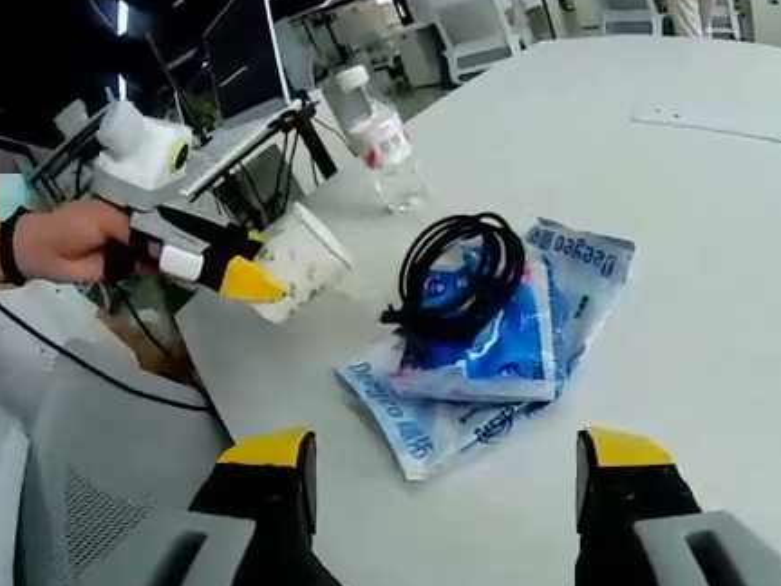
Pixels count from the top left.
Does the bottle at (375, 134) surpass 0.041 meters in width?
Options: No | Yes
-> Yes
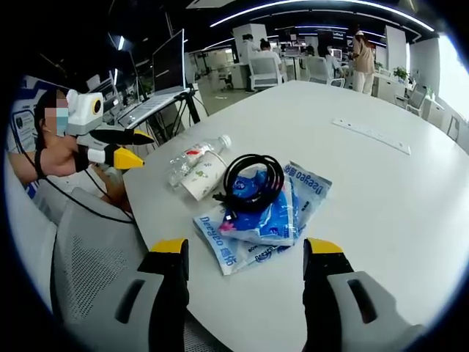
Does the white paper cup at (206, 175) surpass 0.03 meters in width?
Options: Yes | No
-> Yes
